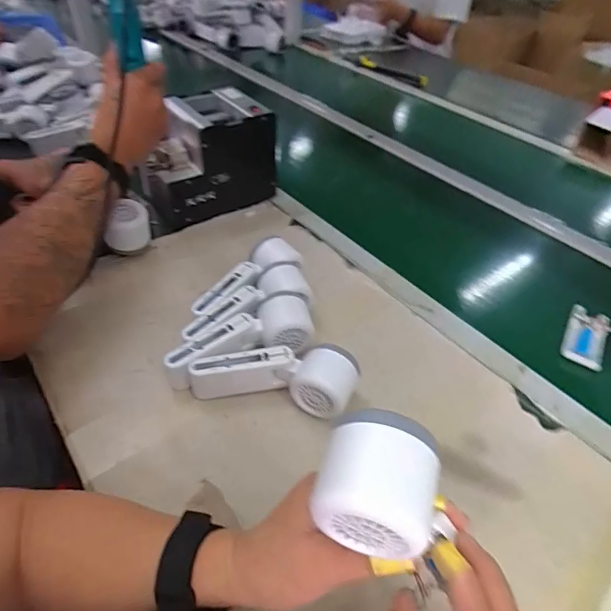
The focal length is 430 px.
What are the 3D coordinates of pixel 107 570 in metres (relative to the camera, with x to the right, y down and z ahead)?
(-0.128, 0.171, 0.280)

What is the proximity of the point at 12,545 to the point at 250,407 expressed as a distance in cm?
21.5

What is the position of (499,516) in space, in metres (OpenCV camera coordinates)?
(0.167, 0.181, 0.373)

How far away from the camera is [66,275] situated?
41.9 centimetres

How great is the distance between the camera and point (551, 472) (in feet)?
1.337

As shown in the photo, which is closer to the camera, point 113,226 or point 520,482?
point 520,482

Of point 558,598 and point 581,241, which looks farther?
point 581,241

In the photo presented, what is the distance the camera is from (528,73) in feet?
5.963

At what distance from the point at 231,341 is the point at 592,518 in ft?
1.195

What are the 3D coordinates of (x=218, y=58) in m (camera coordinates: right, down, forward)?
(-0.254, -0.720, 1.263)

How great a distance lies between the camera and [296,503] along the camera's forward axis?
0.265 meters

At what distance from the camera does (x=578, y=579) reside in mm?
341

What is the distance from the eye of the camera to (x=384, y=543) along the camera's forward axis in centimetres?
20.6

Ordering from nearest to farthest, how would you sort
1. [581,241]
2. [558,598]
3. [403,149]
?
[558,598]
[581,241]
[403,149]

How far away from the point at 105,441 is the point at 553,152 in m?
1.040

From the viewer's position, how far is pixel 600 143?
91.2 centimetres

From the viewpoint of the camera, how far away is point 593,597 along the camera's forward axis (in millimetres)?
332

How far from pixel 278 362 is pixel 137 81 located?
346 millimetres

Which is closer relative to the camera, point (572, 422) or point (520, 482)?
point (520, 482)

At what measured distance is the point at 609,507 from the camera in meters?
0.382

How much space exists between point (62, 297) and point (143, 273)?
14.1cm

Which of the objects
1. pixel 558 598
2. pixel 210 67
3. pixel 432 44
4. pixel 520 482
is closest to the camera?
pixel 558 598

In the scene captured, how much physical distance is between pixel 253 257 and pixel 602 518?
17.06 inches
